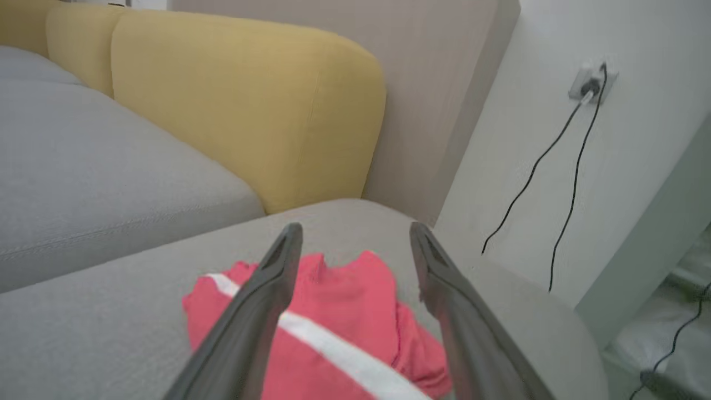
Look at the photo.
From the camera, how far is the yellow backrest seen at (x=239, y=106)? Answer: 0.604 metres
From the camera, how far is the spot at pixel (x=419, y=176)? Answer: 0.730 metres
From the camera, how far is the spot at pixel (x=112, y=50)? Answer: 0.930 metres
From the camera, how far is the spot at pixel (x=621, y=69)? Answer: 0.572 metres
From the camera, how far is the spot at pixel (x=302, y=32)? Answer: 0.559 metres
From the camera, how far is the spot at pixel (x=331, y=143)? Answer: 0.622 metres
